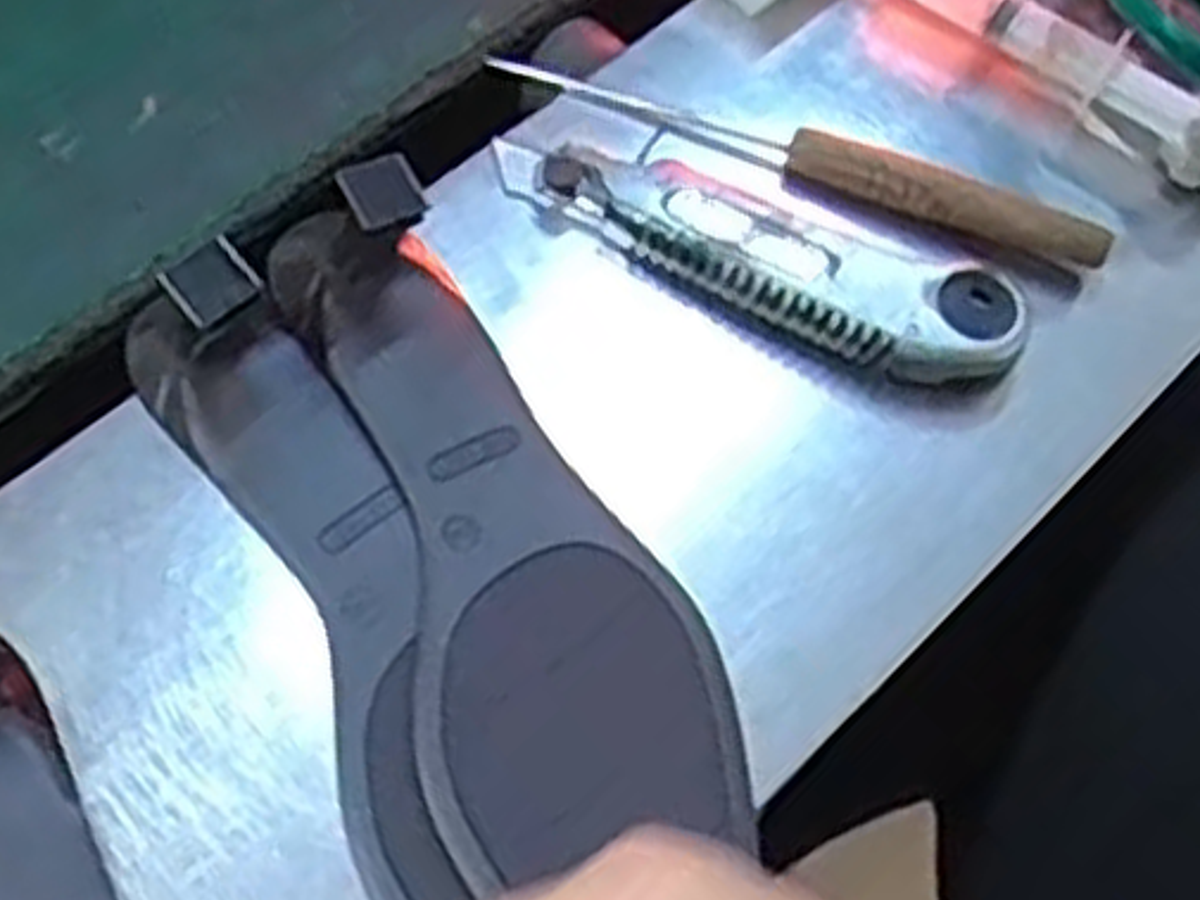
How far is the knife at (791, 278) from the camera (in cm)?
47.2
